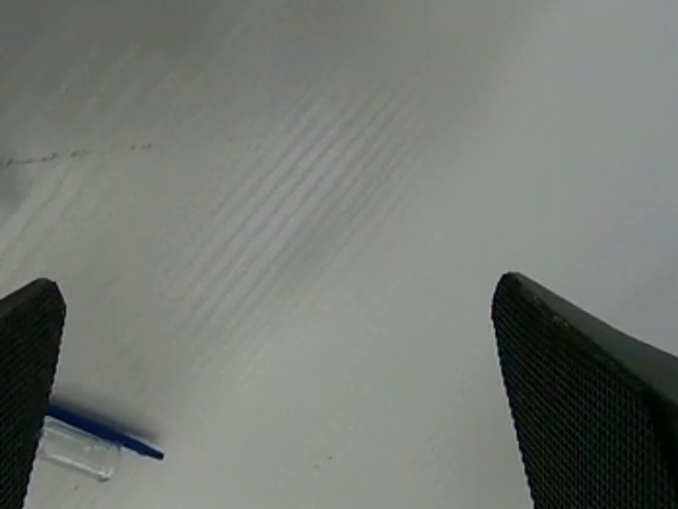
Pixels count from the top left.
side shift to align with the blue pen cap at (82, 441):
Left: 5.2 centimetres
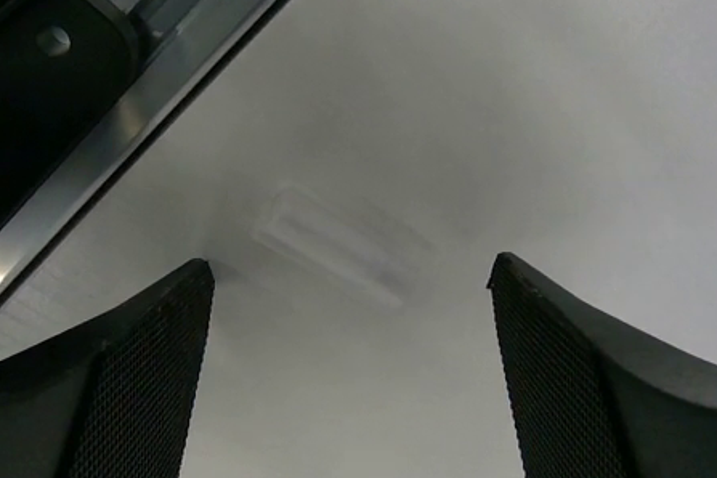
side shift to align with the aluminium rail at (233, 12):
Left: 2.2 centimetres
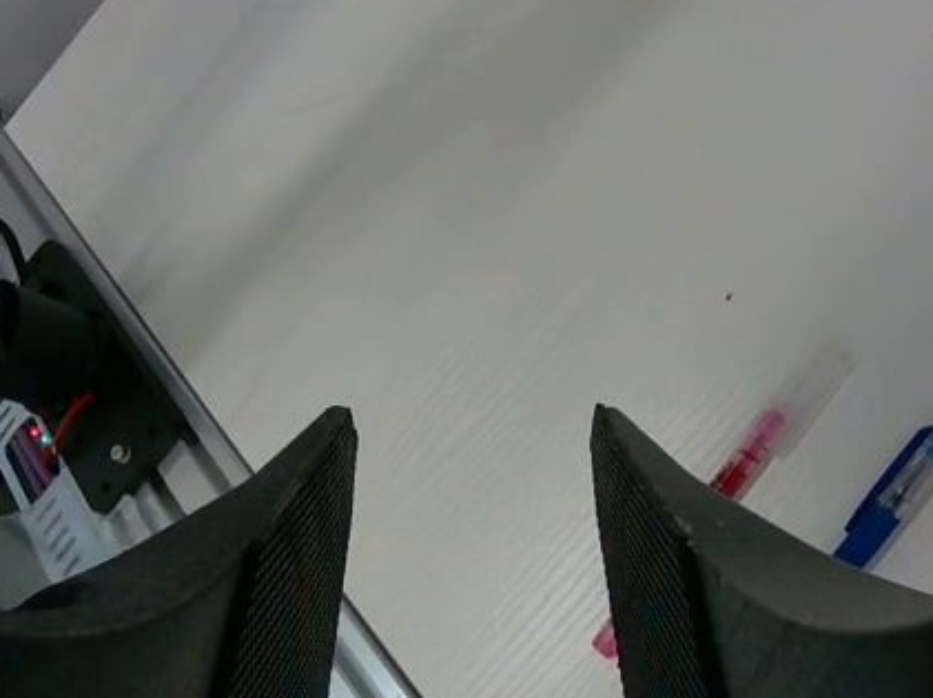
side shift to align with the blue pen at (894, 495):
Right: 14.3 centimetres
